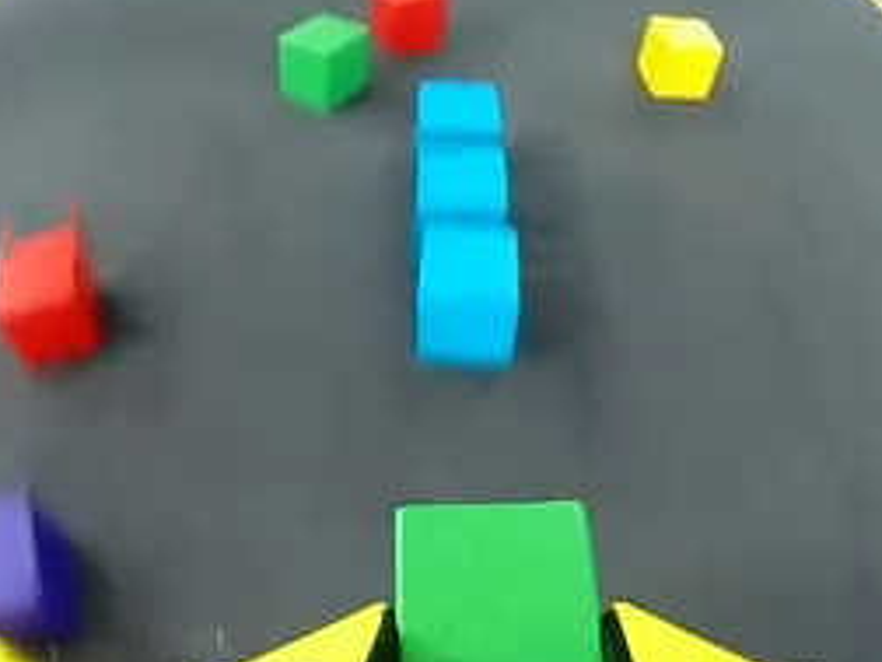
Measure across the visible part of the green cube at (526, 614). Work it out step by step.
Real size ≈ 2.8 cm
Edge pixels: (397, 614), (600, 614)
Size in the image = 600 - 397 = 203 px
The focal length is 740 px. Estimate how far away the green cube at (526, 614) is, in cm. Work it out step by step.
Distance = focal length * real size / size in the image = 740 * 2.8 / 203 = 10.2 cm
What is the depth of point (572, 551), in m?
0.103
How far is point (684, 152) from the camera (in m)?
0.326
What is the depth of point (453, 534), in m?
0.103
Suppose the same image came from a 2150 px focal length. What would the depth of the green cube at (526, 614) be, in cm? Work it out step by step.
Distance = focal length * real size / size in the image = 2150 * 2.8 / 203 = 29.7 cm
